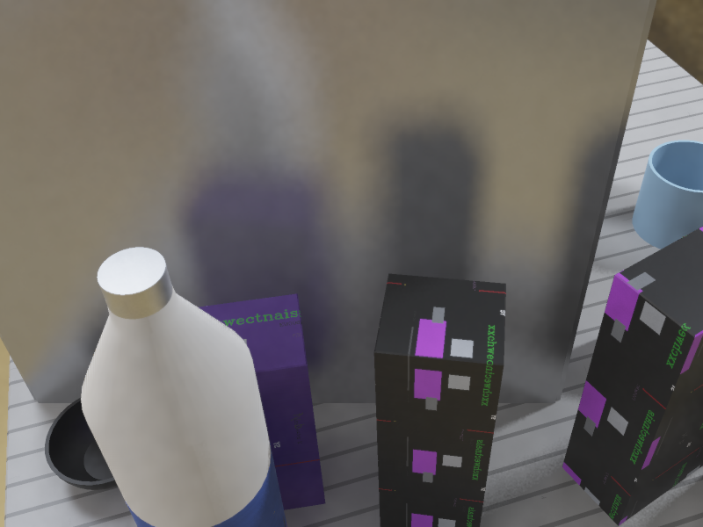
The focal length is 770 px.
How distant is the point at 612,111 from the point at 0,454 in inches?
54.94

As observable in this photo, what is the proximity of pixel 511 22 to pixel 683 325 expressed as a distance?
19.2 centimetres

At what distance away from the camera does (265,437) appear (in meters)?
0.435

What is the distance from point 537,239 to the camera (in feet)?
1.730

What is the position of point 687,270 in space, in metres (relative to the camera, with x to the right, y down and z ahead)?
(0.200, 0.004, 0.462)

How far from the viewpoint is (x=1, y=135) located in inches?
18.95

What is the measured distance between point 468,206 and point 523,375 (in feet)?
0.616

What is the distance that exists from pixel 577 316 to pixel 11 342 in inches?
17.57

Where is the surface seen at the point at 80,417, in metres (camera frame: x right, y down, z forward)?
(-0.225, 0.128, 0.641)

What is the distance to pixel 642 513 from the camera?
0.581m

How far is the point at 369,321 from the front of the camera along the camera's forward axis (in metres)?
0.591

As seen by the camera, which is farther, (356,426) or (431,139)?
(356,426)

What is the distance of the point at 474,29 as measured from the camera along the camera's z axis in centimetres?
42.2

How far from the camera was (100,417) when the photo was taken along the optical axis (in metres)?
0.372

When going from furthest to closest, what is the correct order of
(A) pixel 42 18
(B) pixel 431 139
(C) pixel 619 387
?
(C) pixel 619 387, (B) pixel 431 139, (A) pixel 42 18

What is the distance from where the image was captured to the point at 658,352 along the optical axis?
1.497 ft

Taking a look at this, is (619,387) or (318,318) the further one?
(318,318)

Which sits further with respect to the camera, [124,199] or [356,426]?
[356,426]

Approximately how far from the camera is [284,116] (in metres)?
0.465

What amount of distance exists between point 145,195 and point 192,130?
2.56 inches

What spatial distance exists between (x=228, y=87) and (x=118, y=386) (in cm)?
18.8

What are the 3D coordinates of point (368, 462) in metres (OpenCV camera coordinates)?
(0.014, 0.160, 0.623)

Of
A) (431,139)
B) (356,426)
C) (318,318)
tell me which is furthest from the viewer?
(356,426)
